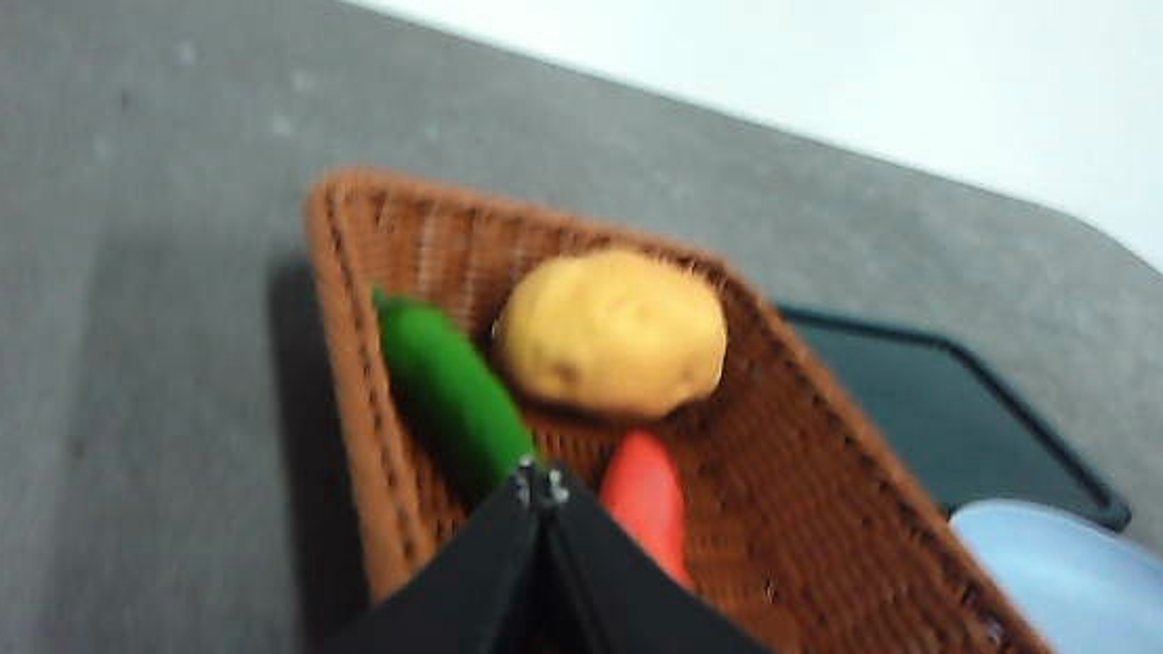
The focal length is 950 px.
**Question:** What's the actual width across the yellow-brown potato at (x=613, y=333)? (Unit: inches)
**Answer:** 3.4

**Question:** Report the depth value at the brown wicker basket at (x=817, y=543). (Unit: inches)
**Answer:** 12.7

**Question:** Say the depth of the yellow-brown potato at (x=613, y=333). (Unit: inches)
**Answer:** 12.9

